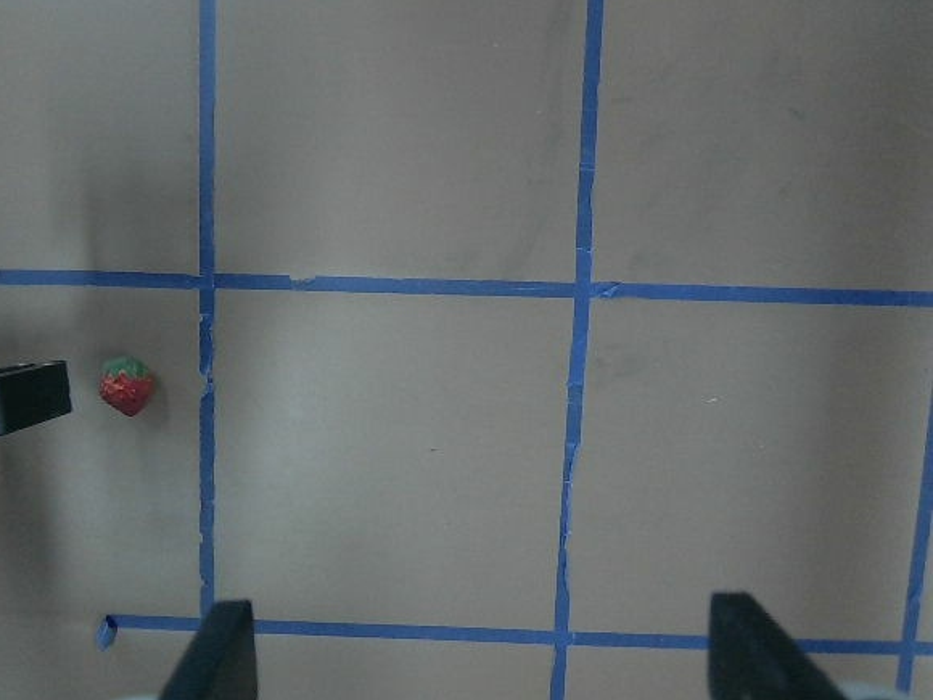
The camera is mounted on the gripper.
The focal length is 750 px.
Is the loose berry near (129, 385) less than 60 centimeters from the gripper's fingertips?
yes
